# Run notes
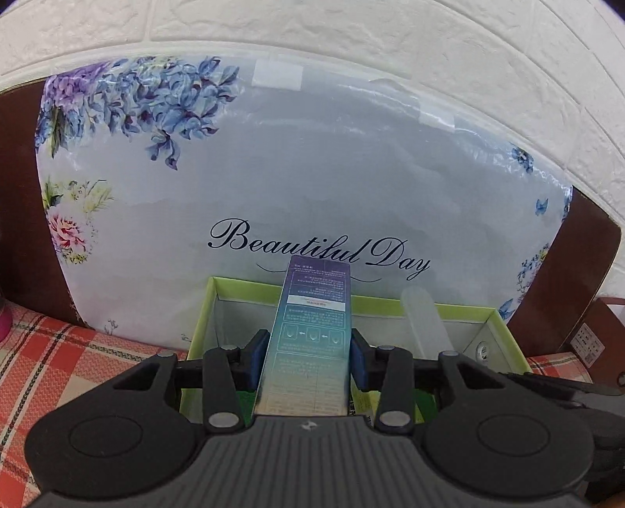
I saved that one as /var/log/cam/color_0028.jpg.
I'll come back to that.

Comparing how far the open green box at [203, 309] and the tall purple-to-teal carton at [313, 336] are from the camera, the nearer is the tall purple-to-teal carton.
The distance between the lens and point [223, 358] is 9.2 cm.
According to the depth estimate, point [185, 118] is 15.1 cm from the camera.
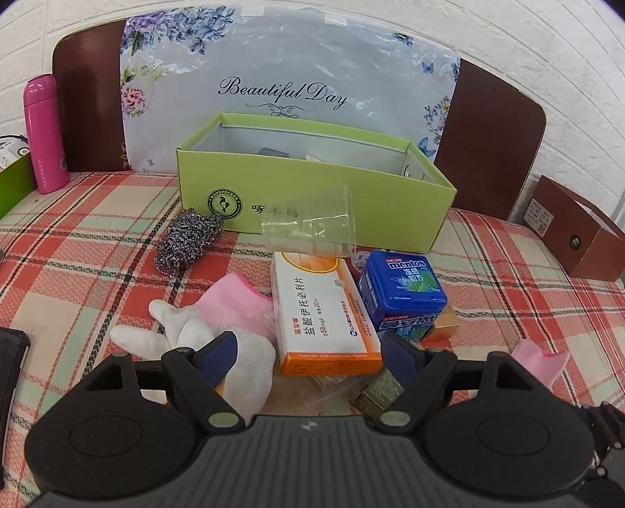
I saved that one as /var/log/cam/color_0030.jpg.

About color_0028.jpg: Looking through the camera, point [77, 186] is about 16.1 cm away.
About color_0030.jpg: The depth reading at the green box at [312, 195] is 26.7 cm.
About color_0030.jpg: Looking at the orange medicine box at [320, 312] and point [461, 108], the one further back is point [461, 108].
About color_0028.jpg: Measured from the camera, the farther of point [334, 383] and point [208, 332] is point [208, 332].
